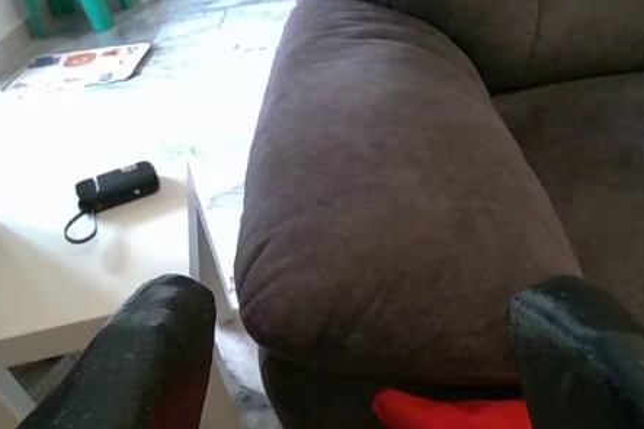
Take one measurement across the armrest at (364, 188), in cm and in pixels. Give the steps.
Actual span ≈ 26.2 cm
Edge pixels: (249, 169), (558, 220)
Span in the image = √((558 - 249)² + (220 - 169)²) = 313 px
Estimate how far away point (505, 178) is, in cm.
47.7
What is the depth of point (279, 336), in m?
0.398
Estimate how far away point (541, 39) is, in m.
0.785
